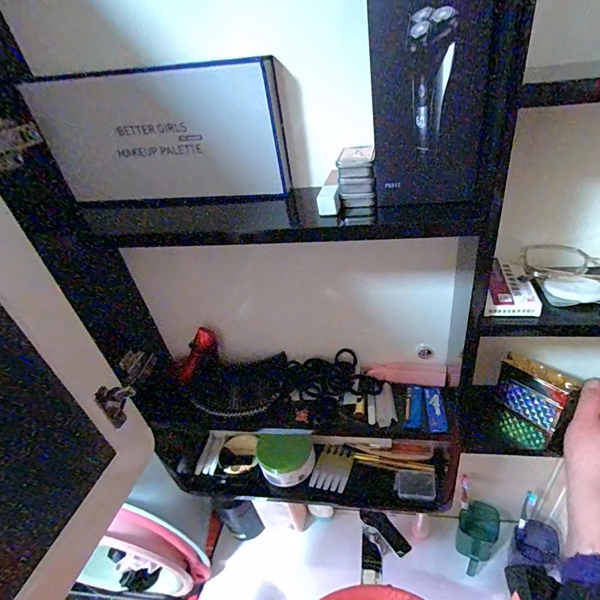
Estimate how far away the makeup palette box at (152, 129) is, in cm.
37.0
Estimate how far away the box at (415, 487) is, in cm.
59.5
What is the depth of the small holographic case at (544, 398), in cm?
48.3
